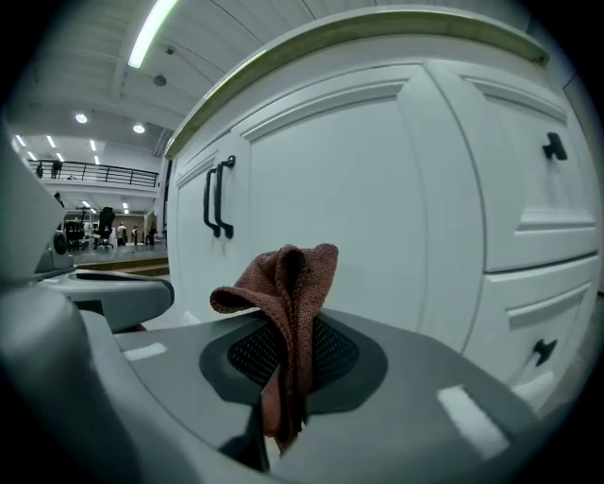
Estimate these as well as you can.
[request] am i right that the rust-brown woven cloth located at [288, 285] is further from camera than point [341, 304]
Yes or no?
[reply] no
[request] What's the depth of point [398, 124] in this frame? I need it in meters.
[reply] 0.093 meters
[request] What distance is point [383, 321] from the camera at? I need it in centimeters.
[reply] 10.6 centimeters
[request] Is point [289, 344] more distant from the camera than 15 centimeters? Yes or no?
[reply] no
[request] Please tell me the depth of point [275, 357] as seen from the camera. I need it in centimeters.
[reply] 8.0 centimeters
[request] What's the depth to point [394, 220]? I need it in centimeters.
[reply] 10.2 centimeters
